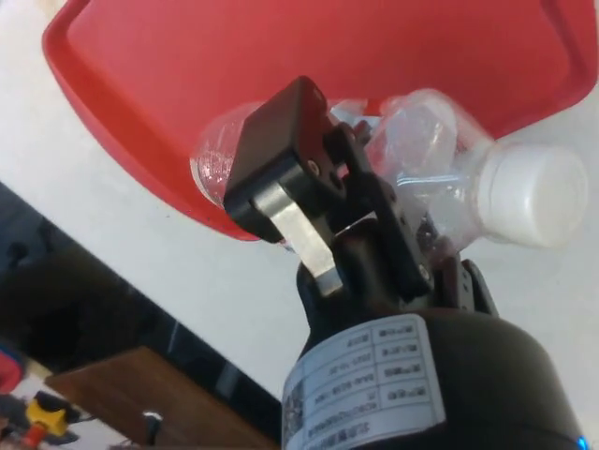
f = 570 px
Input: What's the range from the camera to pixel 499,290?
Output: The depth is 0.536 meters.
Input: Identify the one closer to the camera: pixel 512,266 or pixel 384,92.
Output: Pixel 384,92 is nearer.
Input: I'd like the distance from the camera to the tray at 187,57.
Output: It's about 0.449 meters away.
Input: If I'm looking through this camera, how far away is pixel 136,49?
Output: 0.457 meters or so.
